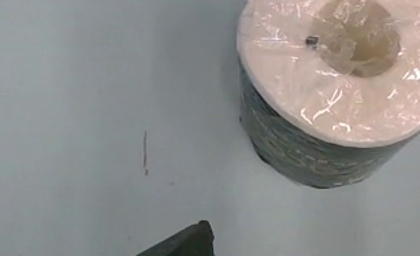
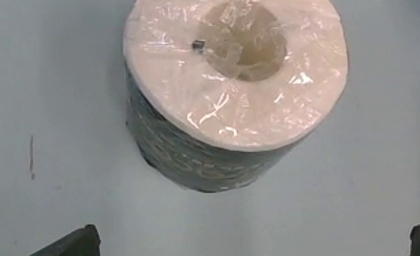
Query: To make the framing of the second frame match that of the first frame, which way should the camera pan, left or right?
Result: Left.
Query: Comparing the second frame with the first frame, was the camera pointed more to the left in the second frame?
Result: No.
